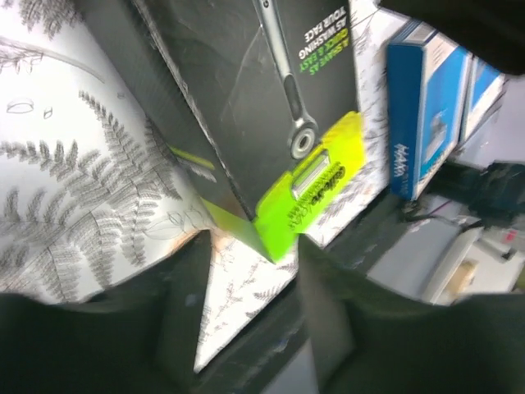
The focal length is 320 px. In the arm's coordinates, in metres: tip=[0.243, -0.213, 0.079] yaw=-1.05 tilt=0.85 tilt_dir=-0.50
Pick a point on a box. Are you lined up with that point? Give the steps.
Box: pixel (427, 66)
Spot straight below the gripper: (178, 194)
Error right in the image: about 0.226 m
Error up in the image: about 0.063 m
Image right, in the arm's axes = (cos(yaw), sin(yaw)) = (cos(-1.05), sin(-1.05)) = (0.498, -0.867)
Image up, in the arm's axes = (-sin(yaw), cos(yaw)) = (0.867, 0.498)
Move = error right * image right + error up * image up = 0.226 * (0.498, -0.867) + 0.063 * (0.867, 0.498) = (0.167, -0.165) m
Goal = tip + move = (0.243, -0.213) + (0.167, -0.165) = (0.410, -0.378) m
Distance to move = sqrt(0.167^2 + (-0.165)^2) = 0.235 m
Lined up (within 0.02 m)? 0.235 >= 0.02, so no
